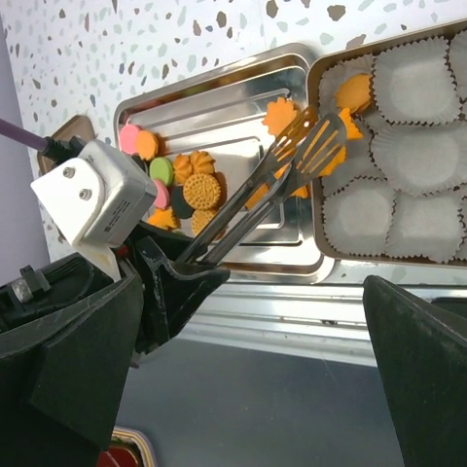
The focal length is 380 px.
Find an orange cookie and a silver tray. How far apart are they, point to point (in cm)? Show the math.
Orange cookie: at (201, 189), depth ≈ 48.8 cm
Silver tray: at (212, 112), depth ≈ 48.4 cm
Difference across the image ≈ 9.8 cm
Depth difference = 48.8 - 48.4 = 0.4 cm
Straight-line distance = √(difference across the image² + depth difference²) = √(9.8² + 0.4²) = 9.8 cm
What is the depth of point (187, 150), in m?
0.520
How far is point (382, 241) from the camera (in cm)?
37.5
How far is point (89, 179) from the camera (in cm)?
18.2
